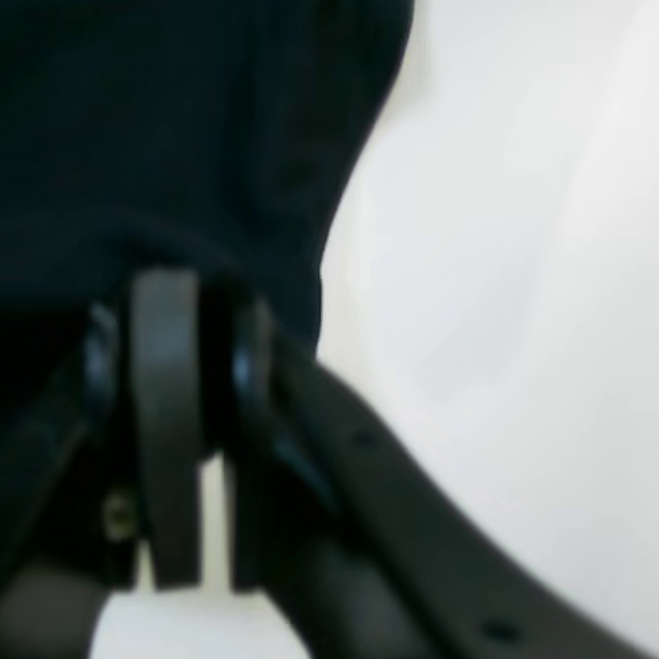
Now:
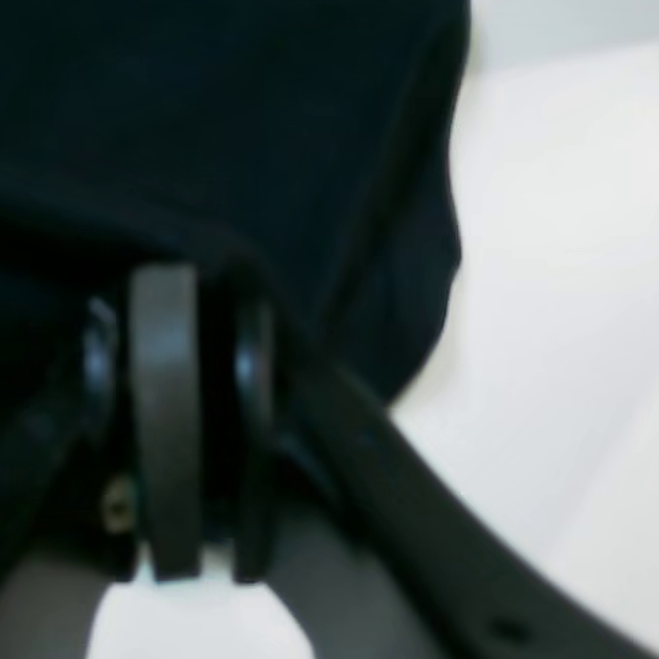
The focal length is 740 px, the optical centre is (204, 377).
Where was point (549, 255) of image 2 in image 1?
out of view
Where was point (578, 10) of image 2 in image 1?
out of view
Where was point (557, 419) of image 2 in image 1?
[547, 101]
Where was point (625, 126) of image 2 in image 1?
out of view
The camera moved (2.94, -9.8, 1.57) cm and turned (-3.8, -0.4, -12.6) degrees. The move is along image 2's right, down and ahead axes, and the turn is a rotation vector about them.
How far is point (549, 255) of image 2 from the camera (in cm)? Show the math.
In image 1: out of view, so can't triangulate
Depth ≈ 22.9 cm
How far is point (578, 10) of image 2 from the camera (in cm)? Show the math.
In image 1: out of view, so can't triangulate
Depth ≈ 22.4 cm
